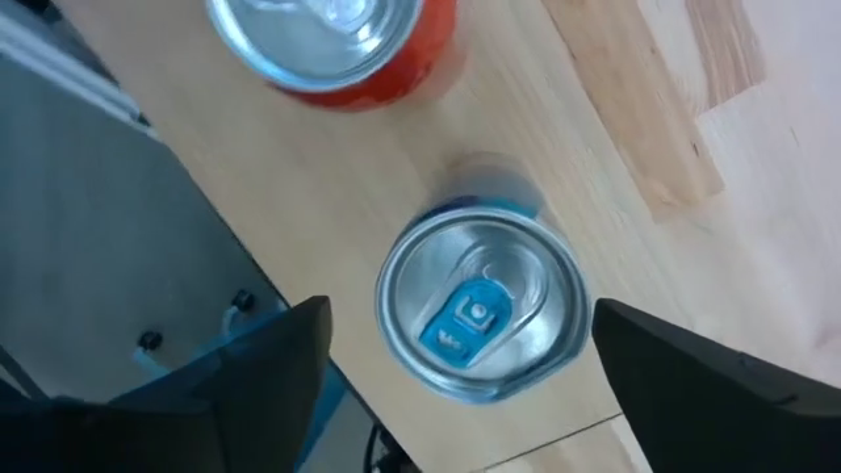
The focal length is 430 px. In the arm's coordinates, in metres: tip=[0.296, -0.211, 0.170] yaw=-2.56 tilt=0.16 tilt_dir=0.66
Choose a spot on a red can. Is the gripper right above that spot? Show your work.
Red can: pixel (334, 47)
Going straight down, the gripper lands at: (463, 314)
Offset right in the picture: about -0.033 m
Offset up in the picture: about 0.063 m
Picture right, in the arm's axes = (cos(yaw), sin(yaw)) = (cos(-2.56), sin(-2.56)) = (-0.836, -0.549)
Picture up, in the arm's axes = (-sin(yaw), cos(yaw)) = (0.549, -0.836)
Move = offset right * picture right + offset up * picture up = -0.033 * (-0.836, -0.549) + 0.063 * (0.549, -0.836) = (0.062, -0.035) m
New position = tip + move = (0.296, -0.211) + (0.062, -0.035) = (0.358, -0.246) m
Distance to move = sqrt(0.062^2 + (-0.035)^2) = 0.071 m
Lined up (within 0.02 m)? 0.071 >= 0.02, so no
